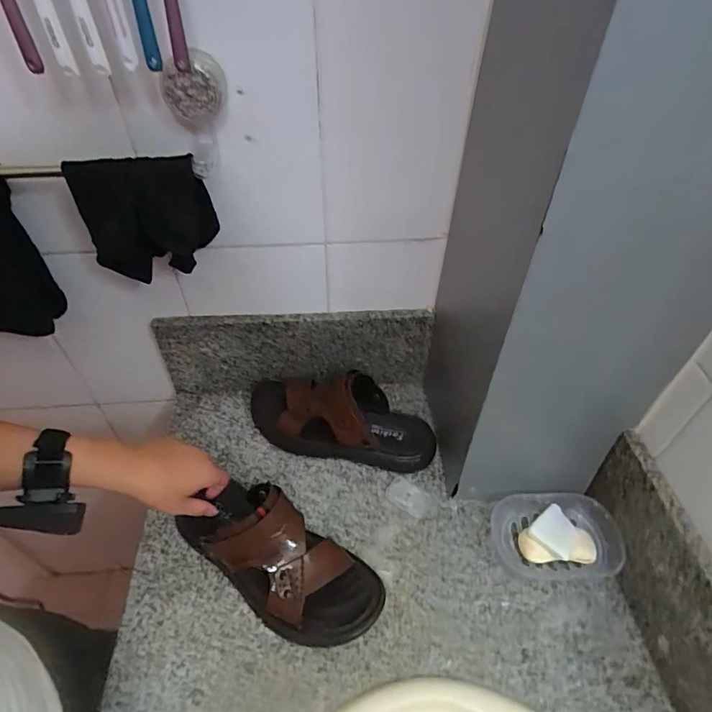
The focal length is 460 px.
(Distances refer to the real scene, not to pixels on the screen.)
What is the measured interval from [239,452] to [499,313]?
0.45 meters

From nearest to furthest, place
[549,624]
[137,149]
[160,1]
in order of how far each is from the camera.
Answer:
[160,1], [137,149], [549,624]

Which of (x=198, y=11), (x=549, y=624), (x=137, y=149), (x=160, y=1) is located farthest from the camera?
(x=198, y=11)

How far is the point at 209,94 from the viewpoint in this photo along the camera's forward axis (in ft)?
1.41

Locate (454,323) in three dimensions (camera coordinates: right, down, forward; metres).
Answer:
(0.166, -0.054, 0.775)

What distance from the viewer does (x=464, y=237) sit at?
0.58 m

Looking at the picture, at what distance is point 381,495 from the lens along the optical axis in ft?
2.09

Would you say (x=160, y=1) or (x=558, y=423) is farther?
(x=558, y=423)

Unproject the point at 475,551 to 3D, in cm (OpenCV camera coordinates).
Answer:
(15.4, 25.1, 58.8)

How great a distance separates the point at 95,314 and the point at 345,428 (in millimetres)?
383

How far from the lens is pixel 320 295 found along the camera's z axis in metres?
0.65

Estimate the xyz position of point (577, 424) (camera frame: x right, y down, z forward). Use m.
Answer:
(0.289, 0.090, 0.598)

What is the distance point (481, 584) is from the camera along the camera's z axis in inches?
22.13

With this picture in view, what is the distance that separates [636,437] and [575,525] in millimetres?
135

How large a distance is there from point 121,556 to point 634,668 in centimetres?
125.1

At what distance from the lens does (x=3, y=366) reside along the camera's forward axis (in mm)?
690

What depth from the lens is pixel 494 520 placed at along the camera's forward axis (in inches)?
22.97

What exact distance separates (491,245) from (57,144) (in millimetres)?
501

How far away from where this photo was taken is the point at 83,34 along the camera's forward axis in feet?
1.19

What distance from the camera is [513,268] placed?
0.61 metres

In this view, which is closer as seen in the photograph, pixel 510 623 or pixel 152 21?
pixel 152 21

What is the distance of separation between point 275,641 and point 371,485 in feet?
0.73

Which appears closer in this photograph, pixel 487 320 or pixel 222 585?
pixel 222 585
